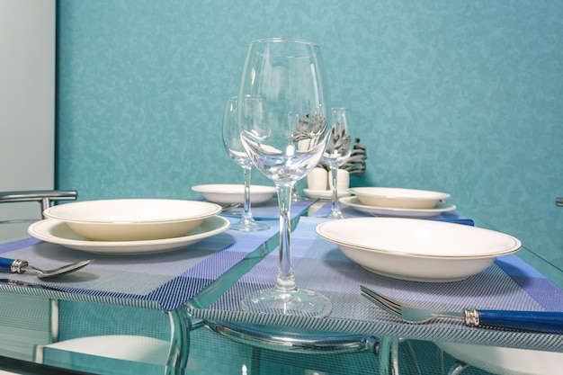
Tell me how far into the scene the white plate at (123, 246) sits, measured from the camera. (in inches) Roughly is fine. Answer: around 24 inches
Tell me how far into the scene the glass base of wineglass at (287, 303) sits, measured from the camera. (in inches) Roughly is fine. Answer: around 20 inches
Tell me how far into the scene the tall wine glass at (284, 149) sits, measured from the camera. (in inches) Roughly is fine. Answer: around 20 inches
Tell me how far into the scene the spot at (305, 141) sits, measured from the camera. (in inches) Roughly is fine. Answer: around 20 inches
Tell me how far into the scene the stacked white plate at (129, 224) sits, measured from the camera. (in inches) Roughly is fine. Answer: around 25 inches
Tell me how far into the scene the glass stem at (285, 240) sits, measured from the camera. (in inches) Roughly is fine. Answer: around 21 inches
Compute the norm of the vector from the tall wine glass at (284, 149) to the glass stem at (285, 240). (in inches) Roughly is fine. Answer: around 3 inches
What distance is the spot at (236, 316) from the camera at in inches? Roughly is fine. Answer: around 19 inches
